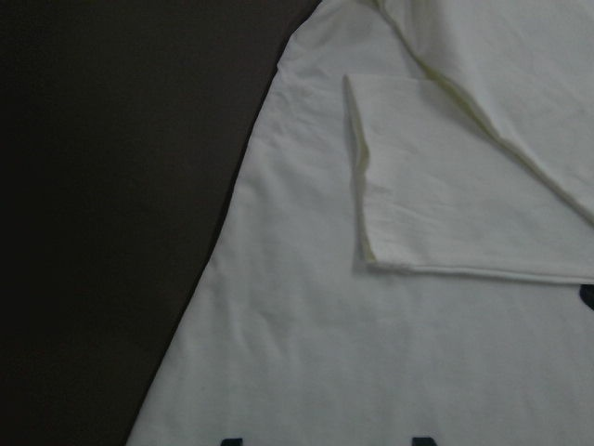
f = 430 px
Q1. What's the distance from my viewpoint to the surface at (134, 280), in m?
A1. 0.218 m

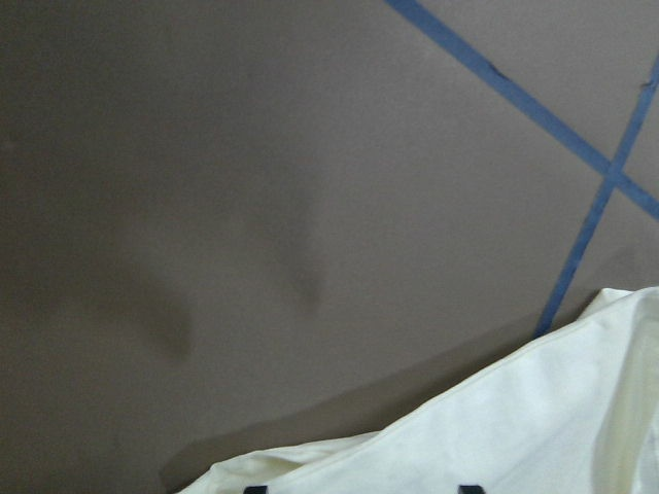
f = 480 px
Q2. What's the distance from my viewpoint to the surface at (232, 83), in m?
A2. 0.190 m

